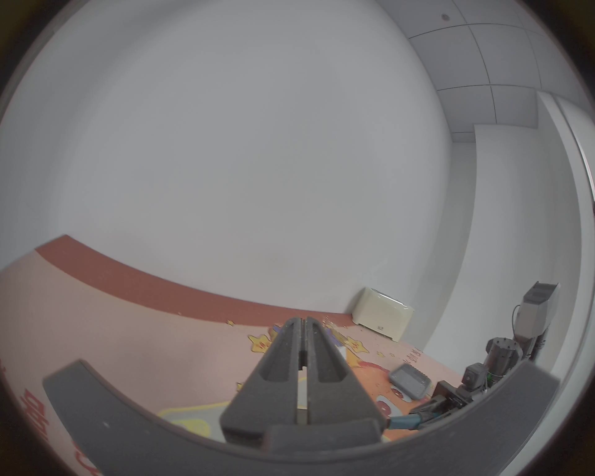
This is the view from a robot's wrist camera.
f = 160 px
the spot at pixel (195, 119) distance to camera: 25.5 centimeters
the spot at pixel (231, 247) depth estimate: 36.0 centimeters
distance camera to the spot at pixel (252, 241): 38.1 centimeters
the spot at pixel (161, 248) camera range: 28.2 centimeters
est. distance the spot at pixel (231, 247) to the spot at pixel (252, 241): 5.1 centimeters
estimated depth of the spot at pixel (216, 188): 31.0 centimeters
